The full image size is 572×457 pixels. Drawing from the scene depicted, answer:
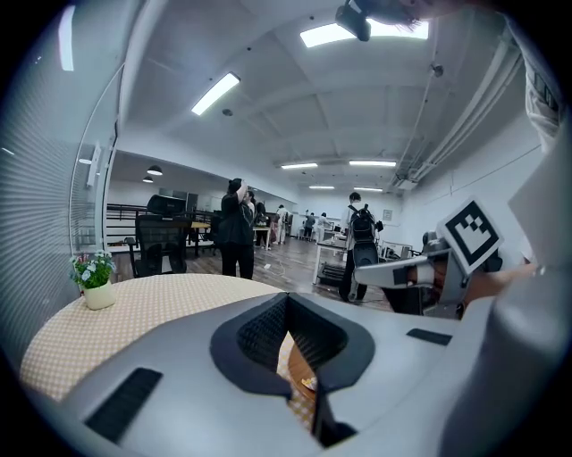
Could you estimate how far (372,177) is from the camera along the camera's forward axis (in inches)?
193.33

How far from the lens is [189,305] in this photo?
390mm

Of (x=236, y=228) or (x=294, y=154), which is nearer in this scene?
(x=236, y=228)

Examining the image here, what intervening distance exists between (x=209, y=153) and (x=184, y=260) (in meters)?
3.21

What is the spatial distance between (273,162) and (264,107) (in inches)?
111.98

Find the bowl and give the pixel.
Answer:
[295,364]

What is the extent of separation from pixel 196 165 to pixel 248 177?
187.0 centimetres

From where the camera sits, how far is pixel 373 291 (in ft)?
6.57

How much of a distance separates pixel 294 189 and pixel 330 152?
2.21 m

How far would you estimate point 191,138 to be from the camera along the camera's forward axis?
8.599 feet

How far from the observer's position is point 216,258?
2.81m

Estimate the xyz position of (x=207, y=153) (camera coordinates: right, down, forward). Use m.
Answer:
(-2.091, -2.005, 3.101)

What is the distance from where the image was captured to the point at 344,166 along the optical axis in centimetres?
464.0

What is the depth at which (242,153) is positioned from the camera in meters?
4.05

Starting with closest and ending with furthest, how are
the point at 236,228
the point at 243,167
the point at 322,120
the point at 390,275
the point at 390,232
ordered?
the point at 390,275
the point at 236,228
the point at 322,120
the point at 243,167
the point at 390,232

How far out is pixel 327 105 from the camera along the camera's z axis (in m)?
2.29

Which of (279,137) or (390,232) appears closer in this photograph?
(279,137)

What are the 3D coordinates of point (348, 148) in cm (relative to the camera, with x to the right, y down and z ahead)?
(200.8, -253.4, 372.3)
